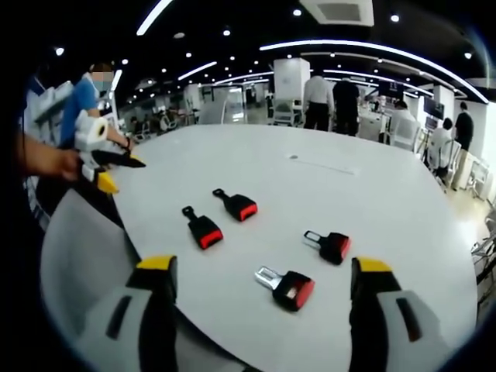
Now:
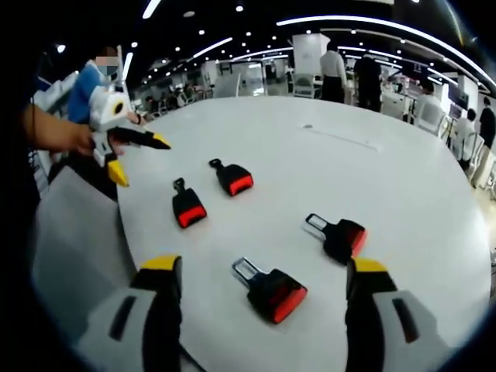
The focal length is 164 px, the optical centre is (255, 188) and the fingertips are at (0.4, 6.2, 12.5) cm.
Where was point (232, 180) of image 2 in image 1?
[242, 208]
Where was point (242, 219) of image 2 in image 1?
[254, 239]
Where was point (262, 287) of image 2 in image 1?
[282, 283]
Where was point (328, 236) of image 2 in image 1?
[322, 246]
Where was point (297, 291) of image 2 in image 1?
[309, 283]
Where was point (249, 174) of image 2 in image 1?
[254, 203]
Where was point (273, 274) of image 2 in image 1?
[289, 275]
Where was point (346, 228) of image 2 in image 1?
[335, 238]
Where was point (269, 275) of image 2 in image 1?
[285, 276]
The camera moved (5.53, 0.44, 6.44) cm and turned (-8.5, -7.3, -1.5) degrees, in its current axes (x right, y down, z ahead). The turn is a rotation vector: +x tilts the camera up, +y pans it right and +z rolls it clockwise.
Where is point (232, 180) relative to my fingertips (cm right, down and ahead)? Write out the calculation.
Match in image 1: (242, 208)
Lens distortion: small
Without the rotation = (242, 208) rotated by (8.5, 7.3, 1.5) degrees = (263, 183)
Parallax in x = 263 - 232 = 31 px
Pixels from centre = 263 - 255 = 8 px
Depth = (focal length * move right - pixels from centre * move ahead) / parallax = (164 * 5.53 - 8 * 6.44) / 31 = (906.92 - 51.52) / 31 = 855.4 / 31 = 27.6 cm
Right of the camera ≈ -3.8 cm
Down from the camera ≈ -1.2 cm
Offset = (right, down, depth) - fingertips = (-3.8, -1.2, 27.6) - (0.4, 6.2, 12.5) = (-4.2, -7.4, 15.1) cm
If I closed now, would that point be between the fingertips? no
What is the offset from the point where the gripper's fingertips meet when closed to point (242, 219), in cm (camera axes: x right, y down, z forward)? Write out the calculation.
Match in image 1: (254, 239)
Lens distortion: small
Without the rotation = (254, 239) rotated by (8.5, 7.3, 1.5) degrees = (274, 214)
Parallax in x = 274 - 242 = 32 px
Pixels from centre = 274 - 255 = 19 px
Depth = (focal length * move right - pixels from centre * move ahead) / parallax = (164 * 5.53 - 19 * 6.44) / 32 = (906.92 - 122.36) / 32 = 784.56 / 32 = 24.5 cm
Right of the camera ≈ -1.8 cm
Down from the camera ≈ 4.8 cm
Offset = (right, down, depth) - fingertips = (-1.8, 4.8, 24.5) - (0.4, 6.2, 12.5) = (-2.2, -1.4, 12.0) cm
If I closed now, would that point be between the fingertips? no
